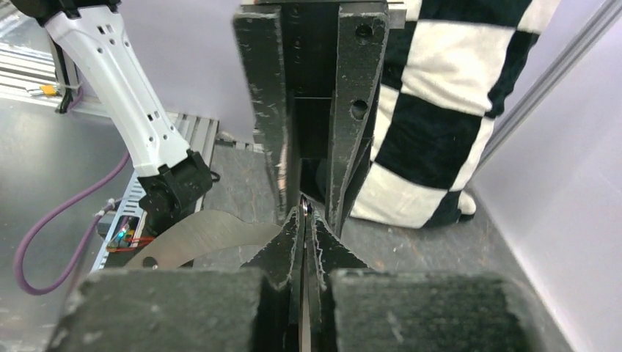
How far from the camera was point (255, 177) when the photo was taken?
665 mm

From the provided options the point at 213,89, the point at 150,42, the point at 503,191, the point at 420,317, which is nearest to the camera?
the point at 420,317

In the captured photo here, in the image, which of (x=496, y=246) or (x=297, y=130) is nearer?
(x=297, y=130)

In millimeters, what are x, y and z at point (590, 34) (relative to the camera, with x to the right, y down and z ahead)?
(592, -300, 665)

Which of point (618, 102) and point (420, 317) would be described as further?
point (618, 102)

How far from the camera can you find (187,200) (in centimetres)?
43.1

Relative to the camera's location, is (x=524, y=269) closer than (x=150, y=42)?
No

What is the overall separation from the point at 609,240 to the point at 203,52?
34.10 inches

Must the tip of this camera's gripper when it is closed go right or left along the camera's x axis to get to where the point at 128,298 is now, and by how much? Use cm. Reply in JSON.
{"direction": "left", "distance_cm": 1.7}

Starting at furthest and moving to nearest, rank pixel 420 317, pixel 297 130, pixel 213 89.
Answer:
pixel 213 89 > pixel 297 130 > pixel 420 317

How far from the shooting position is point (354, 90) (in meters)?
0.15

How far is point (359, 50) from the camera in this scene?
13.9 centimetres

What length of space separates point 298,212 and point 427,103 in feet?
1.49

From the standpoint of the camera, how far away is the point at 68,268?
1.394ft

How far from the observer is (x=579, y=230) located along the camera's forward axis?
2.099 ft

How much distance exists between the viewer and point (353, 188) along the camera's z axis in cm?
19.0

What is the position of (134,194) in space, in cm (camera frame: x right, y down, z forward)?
(-30.1, 3.0, 54.2)

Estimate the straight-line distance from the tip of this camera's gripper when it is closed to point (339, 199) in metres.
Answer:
0.02

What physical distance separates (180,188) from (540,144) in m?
0.79

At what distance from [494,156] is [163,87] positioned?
855 mm

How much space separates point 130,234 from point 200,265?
0.380ft

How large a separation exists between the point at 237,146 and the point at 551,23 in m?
0.73

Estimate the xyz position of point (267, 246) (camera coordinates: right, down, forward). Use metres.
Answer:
(-0.013, 0.021, 0.095)

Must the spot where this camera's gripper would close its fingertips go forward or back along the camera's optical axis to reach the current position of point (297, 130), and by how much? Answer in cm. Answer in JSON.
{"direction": "forward", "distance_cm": 3.9}

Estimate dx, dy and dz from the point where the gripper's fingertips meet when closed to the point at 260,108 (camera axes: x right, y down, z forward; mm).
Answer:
(-22, -50, 5)

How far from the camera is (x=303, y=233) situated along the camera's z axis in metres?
0.11

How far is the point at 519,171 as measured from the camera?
787mm
